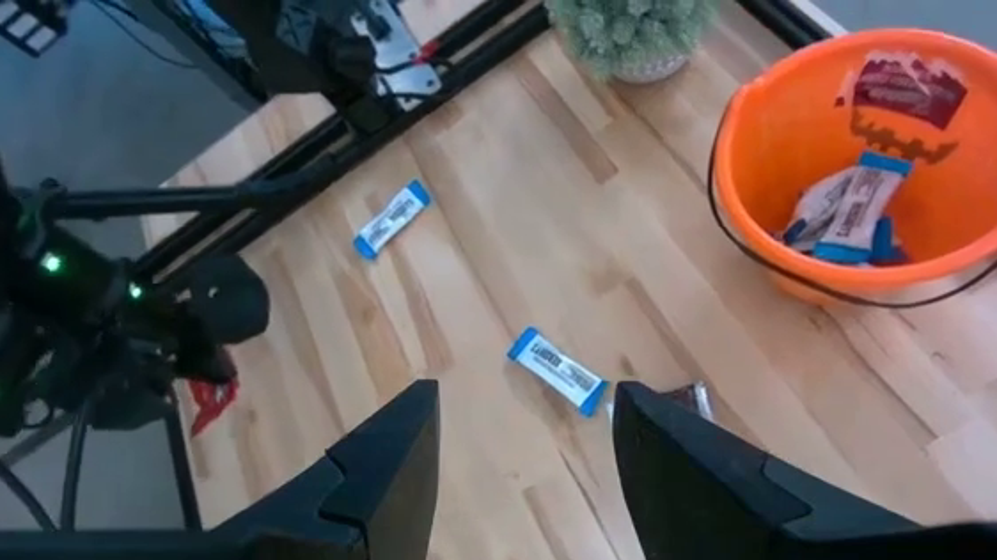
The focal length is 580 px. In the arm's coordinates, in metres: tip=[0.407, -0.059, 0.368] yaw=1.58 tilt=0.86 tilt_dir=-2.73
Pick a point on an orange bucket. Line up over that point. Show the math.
Orange bucket: pixel (909, 94)
Where the gripper would land: (709, 527)
Error right in the picture ≈ 0.169 m
Error up in the picture ≈ 0.256 m
Picture right, in the arm's axes = (cos(yaw), sin(yaw)) = (cos(1.58), sin(1.58)) = (-0.009, 1.000)
Picture up, in the arm's axes = (-sin(yaw), cos(yaw)) = (-1.000, -0.009)
Move = error right · picture right + error up · picture up = 0.169 · (-0.009, 1.000) + 0.256 · (-1.000, -0.009) = (-0.258, 0.167) m
New position = tip + move = (0.407, -0.059) + (-0.258, 0.167) = (0.149, 0.108) m
Distance to move = √((-0.258)² + 0.167²) = 0.307 m
Already lined up (within 0.02 m)? 0.307 ≥ 0.02, so no
